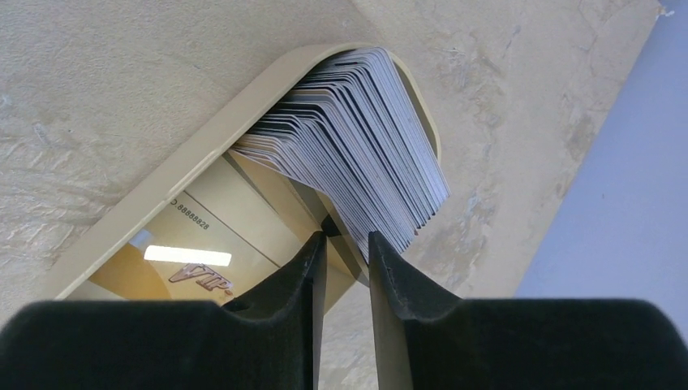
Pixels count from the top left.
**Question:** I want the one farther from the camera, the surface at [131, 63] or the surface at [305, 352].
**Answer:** surface at [131, 63]

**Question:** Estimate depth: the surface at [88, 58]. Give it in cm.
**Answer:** 12.7

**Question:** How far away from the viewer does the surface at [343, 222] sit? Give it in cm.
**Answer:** 13.6

